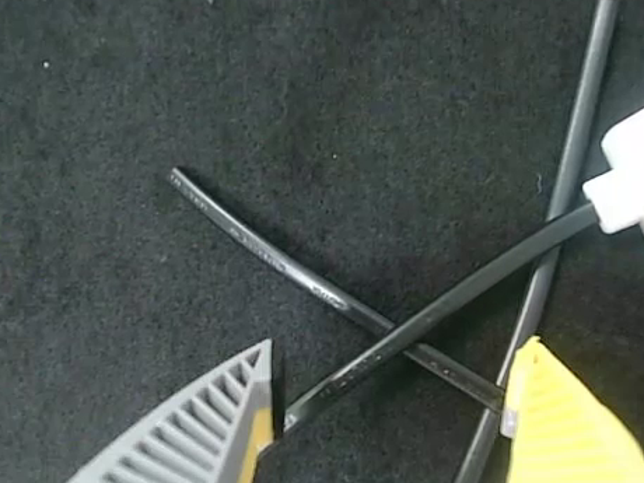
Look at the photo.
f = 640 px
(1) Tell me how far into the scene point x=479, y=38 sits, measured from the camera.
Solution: ~143 millimetres.
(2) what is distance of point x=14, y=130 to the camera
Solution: ~161 millimetres.
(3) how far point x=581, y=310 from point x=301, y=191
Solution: ~67 millimetres.
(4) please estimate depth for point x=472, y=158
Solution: ~143 millimetres.
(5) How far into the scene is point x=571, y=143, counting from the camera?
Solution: ~138 millimetres.
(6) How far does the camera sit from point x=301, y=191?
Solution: ~148 millimetres.
